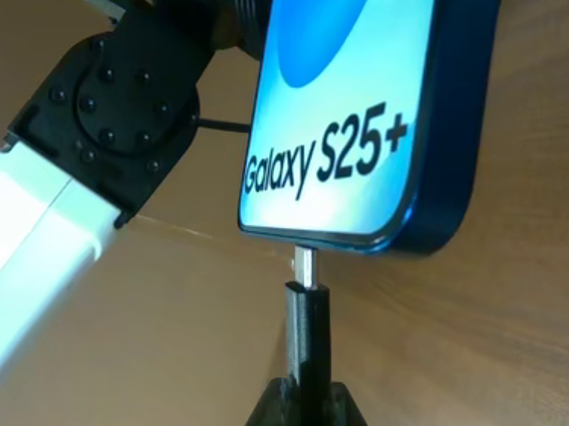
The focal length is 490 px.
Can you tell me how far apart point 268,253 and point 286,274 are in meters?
0.053

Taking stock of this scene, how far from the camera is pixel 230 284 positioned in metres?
0.904

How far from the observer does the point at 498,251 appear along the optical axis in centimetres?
42.9

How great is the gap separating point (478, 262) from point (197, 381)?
24.60 inches

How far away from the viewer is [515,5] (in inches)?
20.46

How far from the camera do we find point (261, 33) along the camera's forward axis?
0.716 ft

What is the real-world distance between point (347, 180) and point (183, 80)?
15.6 cm

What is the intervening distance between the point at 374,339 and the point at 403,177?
559 millimetres

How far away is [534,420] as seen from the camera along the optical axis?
33.7cm

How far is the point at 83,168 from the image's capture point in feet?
0.669

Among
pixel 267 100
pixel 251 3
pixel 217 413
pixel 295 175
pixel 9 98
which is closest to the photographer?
pixel 295 175

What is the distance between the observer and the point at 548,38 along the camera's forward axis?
0.452 m

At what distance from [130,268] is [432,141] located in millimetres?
866

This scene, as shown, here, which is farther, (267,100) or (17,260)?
(17,260)

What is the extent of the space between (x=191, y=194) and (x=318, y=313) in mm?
812

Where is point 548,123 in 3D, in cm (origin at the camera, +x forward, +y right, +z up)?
(41.8, 23.3, 7.9)

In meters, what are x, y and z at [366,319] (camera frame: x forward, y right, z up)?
(0.617, 0.106, -0.136)

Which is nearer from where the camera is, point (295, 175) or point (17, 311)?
point (295, 175)

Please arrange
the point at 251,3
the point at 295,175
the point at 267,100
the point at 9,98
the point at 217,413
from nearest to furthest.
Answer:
the point at 295,175, the point at 267,100, the point at 251,3, the point at 9,98, the point at 217,413

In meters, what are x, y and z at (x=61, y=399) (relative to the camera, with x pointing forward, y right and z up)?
(0.853, -0.380, -0.320)

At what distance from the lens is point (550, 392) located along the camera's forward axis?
1.095 feet

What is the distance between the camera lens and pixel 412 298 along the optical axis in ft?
1.757

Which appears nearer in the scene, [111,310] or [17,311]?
[17,311]
